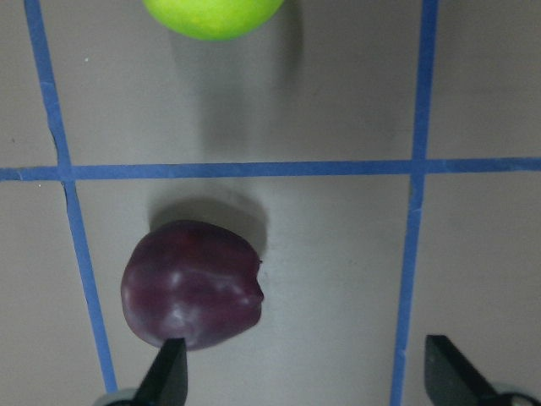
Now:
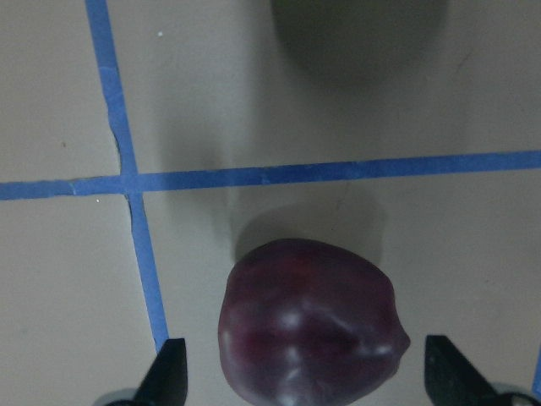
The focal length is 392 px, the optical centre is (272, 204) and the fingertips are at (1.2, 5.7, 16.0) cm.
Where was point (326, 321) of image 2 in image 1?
[199, 279]
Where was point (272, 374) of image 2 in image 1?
[158, 317]
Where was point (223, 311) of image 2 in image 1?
[125, 272]
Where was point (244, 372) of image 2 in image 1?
[137, 315]
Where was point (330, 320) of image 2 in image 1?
[203, 278]
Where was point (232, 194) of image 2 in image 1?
[146, 185]
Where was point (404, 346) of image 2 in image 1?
[260, 299]
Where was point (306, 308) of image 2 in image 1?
[185, 269]
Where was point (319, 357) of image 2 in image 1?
[194, 305]
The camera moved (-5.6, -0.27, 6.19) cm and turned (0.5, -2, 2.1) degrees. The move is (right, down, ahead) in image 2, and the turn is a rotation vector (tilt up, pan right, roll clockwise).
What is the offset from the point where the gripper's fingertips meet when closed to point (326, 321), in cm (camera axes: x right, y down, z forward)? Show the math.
Same point in image 1: (199, 279)
Lens distortion: small
Corrected for the turn = (199, 279) rotated by (-0.5, 2, -2.1) degrees = (216, 284)
Disparity in x = 216 - 326 = -110 px
Pixels from centre = 216 - 272 = -56 px
Depth = (focal length * move right - pixels from centre * move ahead) / disparity = (392 * (-5.6) - (-56) * 6.19) / (-110) = (-2195.2 - (-346.64)) / (-110) = -1848.56 / (-110) = 16.8 cm
Right of the camera = (x - centre x) * depth / focal length = (326 - 272) * 16.8 / 392 = 2.3 cm
Down from the camera = (y - centre y) * depth / focal length = (321 - 204) * 16.8 / 392 = 5.0 cm
From the fingertips = (right, down, depth) - fingertips = (2.3, 5.0, 16.8) - (1.2, 5.7, 16.0) = (1.1, -0.7, 0.8) cm
Between the fingers? maybe
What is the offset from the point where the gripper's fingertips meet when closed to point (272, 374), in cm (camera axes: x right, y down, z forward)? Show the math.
Same point in image 1: (158, 317)
Lens distortion: small
Corrected for the turn = (158, 317) rotated by (-0.5, 2, -2.1) degrees = (177, 323)
Disparity in x = 177 - 272 = -95 px
Pixels from centre = 177 - 272 = -95 px
Depth = (focal length * move right - pixels from centre * move ahead) / disparity = (392 * (-5.6) - (-95) * 6.19) / (-95) = (-2195.2 - (-588.05)) / (-95) = -1607.15 / (-95) = 16.9 cm
Right of the camera = (x - centre x) * depth / focal length = (272 - 272) * 16.9 / 392 = 0.0 cm
Down from the camera = (y - centre y) * depth / focal length = (374 - 204) * 16.9 / 392 = 7.3 cm
From the fingertips = (right, down, depth) - fingertips = (0.0, 7.3, 16.9) - (1.2, 5.7, 16.0) = (-1.2, 1.6, 0.9) cm
Between the fingers? maybe
